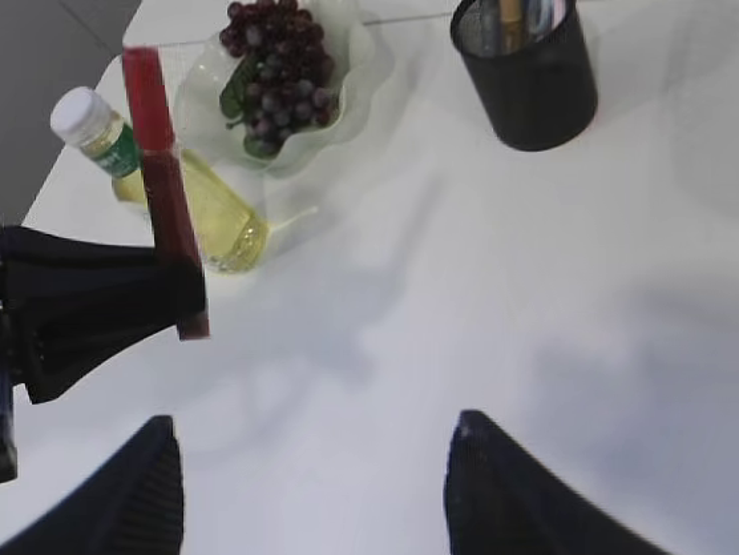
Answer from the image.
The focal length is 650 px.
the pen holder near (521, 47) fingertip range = 41cm.
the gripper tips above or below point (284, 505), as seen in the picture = Above.
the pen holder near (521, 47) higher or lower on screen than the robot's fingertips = Higher.
